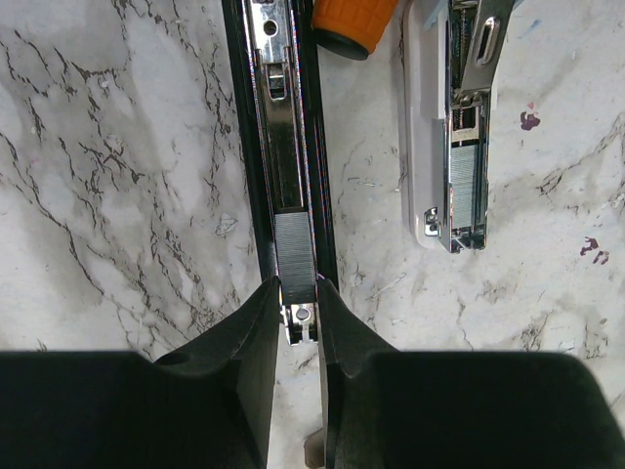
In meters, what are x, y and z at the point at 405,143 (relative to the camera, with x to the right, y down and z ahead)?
(0.039, -0.041, 0.165)

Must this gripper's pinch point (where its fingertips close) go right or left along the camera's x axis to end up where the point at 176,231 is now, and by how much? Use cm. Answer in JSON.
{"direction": "left", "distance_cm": 5.6}

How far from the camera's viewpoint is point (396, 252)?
18.7 centimetres

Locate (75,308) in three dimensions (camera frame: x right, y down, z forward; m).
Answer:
(-0.118, 0.034, 0.186)

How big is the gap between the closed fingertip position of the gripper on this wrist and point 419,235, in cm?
6.4

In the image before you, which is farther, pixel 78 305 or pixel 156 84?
pixel 78 305

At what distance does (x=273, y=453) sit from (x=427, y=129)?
0.700 ft

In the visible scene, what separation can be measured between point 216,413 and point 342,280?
140 mm

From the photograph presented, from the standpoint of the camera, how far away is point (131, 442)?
35mm

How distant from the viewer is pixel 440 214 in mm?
156

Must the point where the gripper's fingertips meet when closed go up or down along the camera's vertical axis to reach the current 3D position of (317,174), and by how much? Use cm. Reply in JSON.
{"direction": "up", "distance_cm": 4.3}

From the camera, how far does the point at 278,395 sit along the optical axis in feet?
0.72

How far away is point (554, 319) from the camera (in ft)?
0.70

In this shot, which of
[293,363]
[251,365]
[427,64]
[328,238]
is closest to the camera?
[251,365]

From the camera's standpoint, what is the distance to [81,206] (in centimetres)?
16.5

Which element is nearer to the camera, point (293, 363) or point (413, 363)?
point (413, 363)

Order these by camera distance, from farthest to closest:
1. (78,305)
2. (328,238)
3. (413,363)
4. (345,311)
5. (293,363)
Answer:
(293,363) > (78,305) > (328,238) > (345,311) > (413,363)

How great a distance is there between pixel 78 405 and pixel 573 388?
42 mm

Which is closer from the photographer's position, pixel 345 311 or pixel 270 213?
pixel 345 311

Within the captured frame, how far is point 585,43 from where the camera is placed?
6.07 inches

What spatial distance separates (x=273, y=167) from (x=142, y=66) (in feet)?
0.21

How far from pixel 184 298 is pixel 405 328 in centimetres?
11.7

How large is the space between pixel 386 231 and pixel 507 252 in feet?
0.21

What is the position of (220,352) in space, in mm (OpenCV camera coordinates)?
(-20, 23, 79)

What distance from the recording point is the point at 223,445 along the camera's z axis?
0.06 m

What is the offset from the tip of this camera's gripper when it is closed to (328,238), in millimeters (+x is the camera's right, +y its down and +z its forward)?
(12, -19, 11)

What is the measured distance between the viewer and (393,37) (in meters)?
0.15
